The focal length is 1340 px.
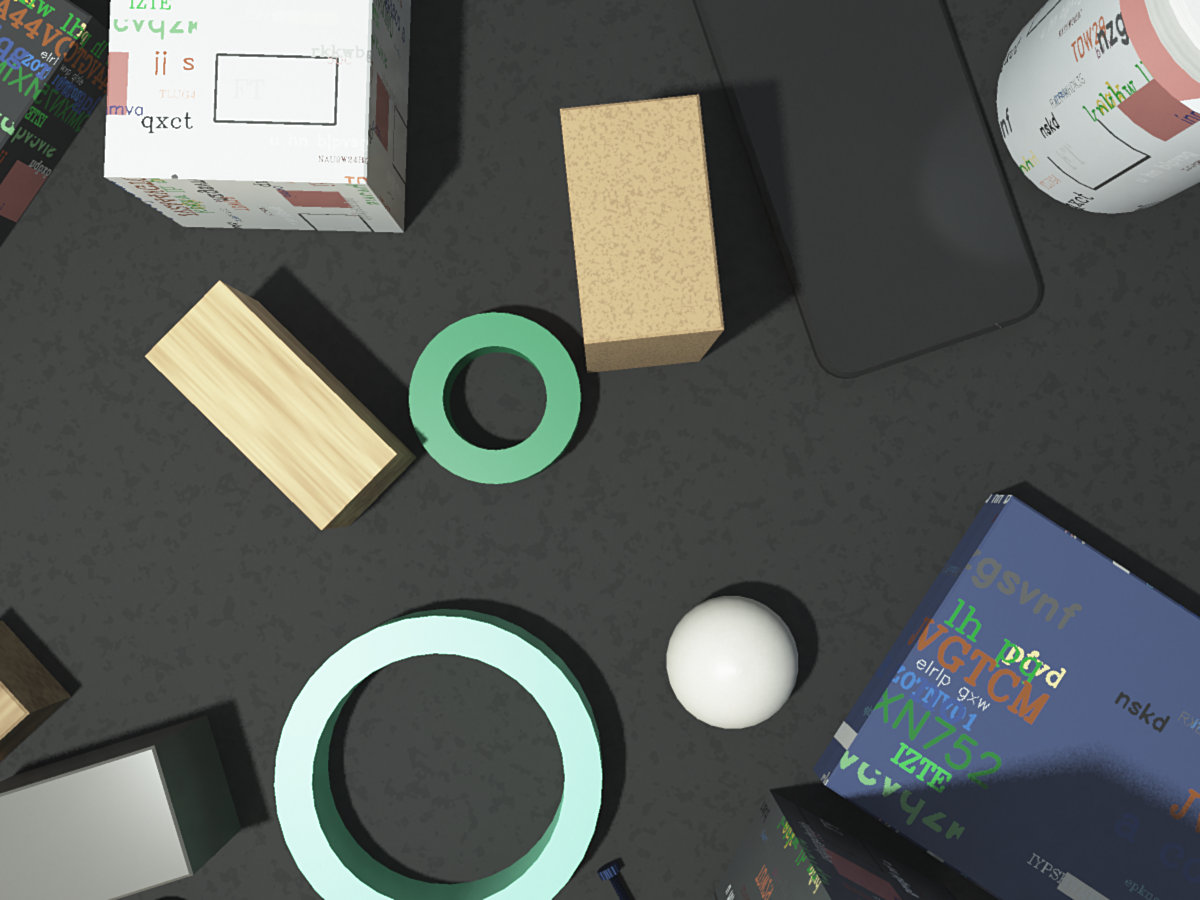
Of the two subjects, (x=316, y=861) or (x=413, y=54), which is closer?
(x=316, y=861)

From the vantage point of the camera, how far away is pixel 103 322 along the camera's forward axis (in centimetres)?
42.9

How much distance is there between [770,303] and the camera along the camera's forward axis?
1.409 ft

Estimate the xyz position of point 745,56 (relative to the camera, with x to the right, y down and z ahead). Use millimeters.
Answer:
(46, -124, 424)

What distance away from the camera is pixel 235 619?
0.427 m

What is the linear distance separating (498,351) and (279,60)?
113 mm

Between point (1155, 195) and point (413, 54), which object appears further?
point (413, 54)

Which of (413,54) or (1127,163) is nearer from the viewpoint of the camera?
(1127,163)

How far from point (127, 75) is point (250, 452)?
0.108m

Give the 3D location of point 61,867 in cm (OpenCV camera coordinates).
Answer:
(-15.0, 11.6, 37.3)

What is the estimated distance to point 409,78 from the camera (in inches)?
16.99

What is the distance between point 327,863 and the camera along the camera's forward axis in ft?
1.314

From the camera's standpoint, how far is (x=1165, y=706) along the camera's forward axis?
402mm

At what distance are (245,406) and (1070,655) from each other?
0.255 m

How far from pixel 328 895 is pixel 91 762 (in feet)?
0.261

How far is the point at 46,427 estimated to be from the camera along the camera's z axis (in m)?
0.428

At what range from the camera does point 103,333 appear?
0.429 m
